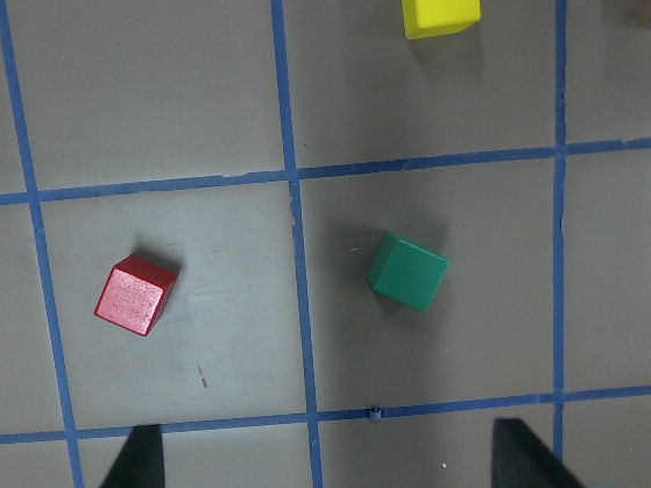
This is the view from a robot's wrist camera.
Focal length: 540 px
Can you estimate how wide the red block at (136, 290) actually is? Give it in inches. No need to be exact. Around 2 inches across.
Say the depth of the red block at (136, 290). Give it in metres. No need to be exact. 0.46 metres.
